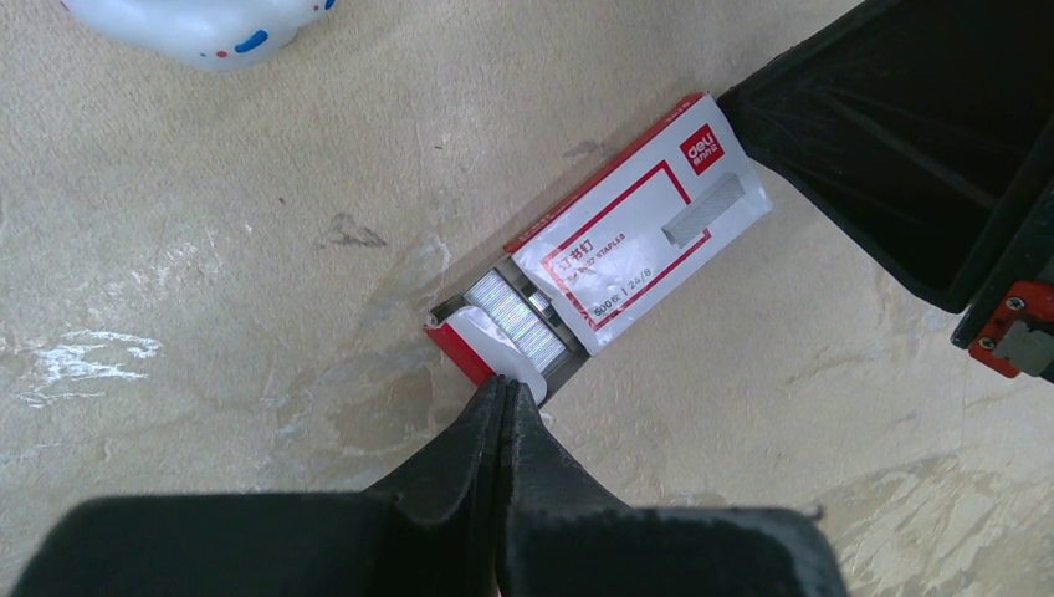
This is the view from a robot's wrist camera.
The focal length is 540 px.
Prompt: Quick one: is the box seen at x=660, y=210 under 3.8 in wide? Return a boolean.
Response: true

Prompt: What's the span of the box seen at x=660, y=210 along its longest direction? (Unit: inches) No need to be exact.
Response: 4 in

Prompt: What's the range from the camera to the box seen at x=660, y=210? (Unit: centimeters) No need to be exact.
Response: 14 cm

